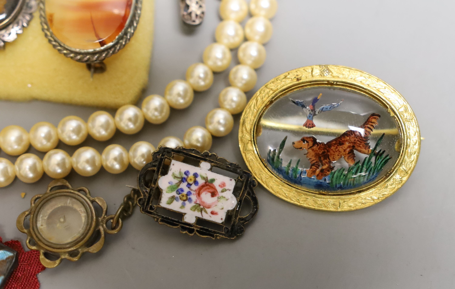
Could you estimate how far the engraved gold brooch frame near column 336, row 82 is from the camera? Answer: 0.107 m.
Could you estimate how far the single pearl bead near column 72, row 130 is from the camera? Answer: 0.107 m.
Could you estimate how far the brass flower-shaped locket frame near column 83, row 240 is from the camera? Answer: 0.101 m.
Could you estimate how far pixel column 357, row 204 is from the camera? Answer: 0.105 m.
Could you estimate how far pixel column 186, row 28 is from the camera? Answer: 0.117 m.
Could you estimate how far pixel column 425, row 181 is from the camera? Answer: 0.111 m.
